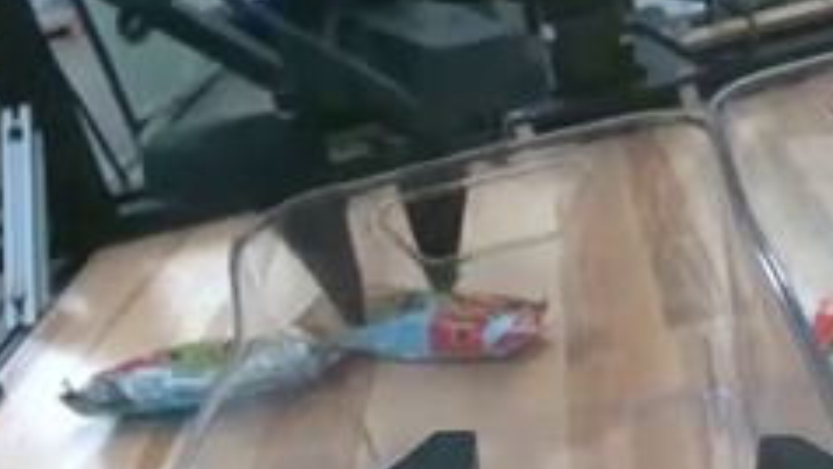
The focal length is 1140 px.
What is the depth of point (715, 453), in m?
0.39
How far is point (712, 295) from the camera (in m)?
0.49
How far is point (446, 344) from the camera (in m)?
0.51
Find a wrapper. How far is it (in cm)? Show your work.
Location: (162, 383)
Edges: (71, 407), (319, 345)
Apparent span = sqrt((319 - 71)**2 + (407 - 345)**2) = 256 px
Actual span ~ 12.1 cm
Depth = focal length * actual span / apparent span = 1140 * 12.1 / 256 = 53.9 cm
